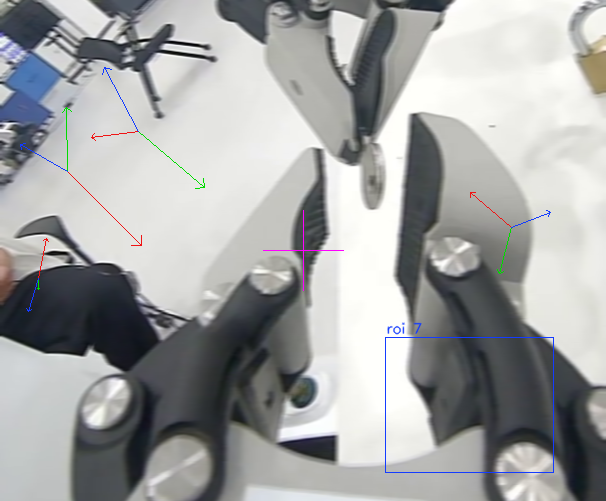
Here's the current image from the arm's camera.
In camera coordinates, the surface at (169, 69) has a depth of 13.2 feet.
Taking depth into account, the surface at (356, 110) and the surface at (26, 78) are 18.5 feet apart.
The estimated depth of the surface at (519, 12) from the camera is 1.2 feet.
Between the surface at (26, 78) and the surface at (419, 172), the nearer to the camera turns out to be the surface at (419, 172).
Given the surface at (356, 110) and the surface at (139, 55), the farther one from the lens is the surface at (139, 55).
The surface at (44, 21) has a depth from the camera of 15.1 feet.
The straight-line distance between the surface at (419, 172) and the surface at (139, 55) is 12.5 feet.
